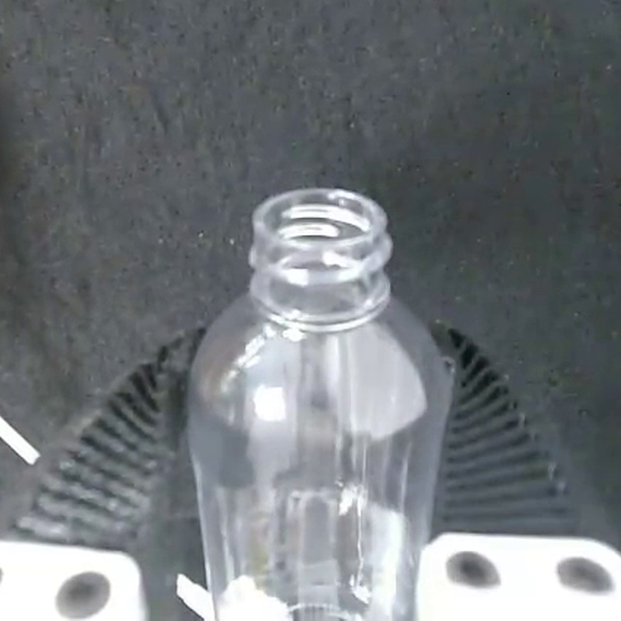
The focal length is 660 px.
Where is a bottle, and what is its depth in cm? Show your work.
Location: (319, 395)
Opposite edges: (189, 405), (447, 405)
Apparent span = 447 - 189 = 258 px
Actual span ≈ 4.3 cm
Distance = focal length · actual span / apparent span = 660 · 4.3 / 258 = 11.0 cm
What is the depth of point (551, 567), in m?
0.076
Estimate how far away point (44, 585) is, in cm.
7.5
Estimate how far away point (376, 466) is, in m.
0.106
